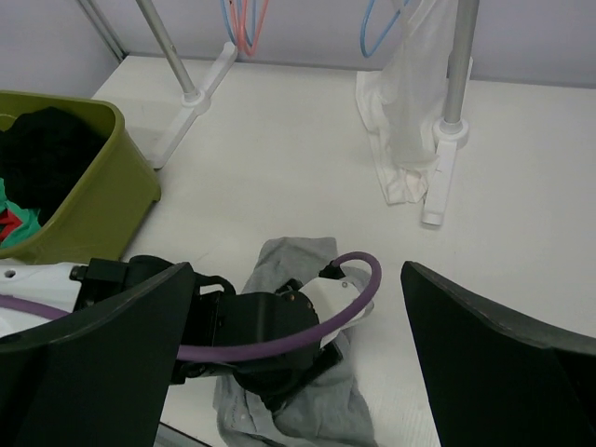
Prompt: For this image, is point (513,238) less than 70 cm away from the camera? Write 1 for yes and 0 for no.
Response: 1

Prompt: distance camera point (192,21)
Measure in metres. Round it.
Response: 0.82 m.

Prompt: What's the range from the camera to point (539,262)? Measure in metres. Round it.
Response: 0.48 m.

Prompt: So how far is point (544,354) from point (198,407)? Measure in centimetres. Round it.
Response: 49 cm.

